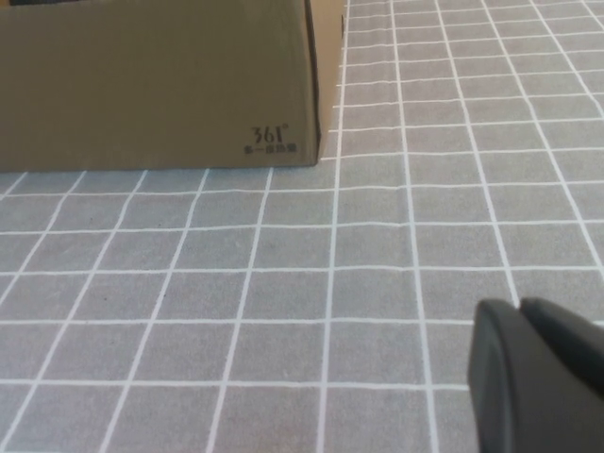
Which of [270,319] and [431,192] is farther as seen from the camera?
[431,192]

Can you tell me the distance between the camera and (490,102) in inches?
17.94

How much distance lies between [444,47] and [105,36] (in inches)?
12.67

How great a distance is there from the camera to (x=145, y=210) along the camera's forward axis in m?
0.388

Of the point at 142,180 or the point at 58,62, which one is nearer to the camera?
the point at 58,62

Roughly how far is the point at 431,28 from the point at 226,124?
29.1 cm

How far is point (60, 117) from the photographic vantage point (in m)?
0.404

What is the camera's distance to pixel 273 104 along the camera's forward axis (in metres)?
0.380

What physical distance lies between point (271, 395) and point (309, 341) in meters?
0.036

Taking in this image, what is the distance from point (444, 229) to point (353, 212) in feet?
0.190

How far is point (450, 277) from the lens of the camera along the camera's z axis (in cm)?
31.4

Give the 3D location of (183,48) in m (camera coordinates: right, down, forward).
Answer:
(-0.069, -0.116, 0.358)

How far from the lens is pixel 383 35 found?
0.574 m

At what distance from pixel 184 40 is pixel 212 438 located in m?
0.235

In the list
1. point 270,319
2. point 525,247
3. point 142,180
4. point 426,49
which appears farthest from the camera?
point 426,49

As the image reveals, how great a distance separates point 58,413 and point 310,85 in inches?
9.43

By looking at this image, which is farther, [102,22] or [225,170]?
[225,170]

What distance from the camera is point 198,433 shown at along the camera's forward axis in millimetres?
256

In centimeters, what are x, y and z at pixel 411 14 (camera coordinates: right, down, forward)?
(12.5, -23.3, 61.0)

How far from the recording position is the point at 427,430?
0.808 ft

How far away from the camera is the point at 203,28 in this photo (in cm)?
34.7

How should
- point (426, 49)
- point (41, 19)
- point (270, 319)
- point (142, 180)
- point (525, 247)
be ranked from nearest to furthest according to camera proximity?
point (270, 319) → point (525, 247) → point (41, 19) → point (142, 180) → point (426, 49)

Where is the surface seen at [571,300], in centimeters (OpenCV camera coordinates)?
(14.3, 3.5, 29.5)
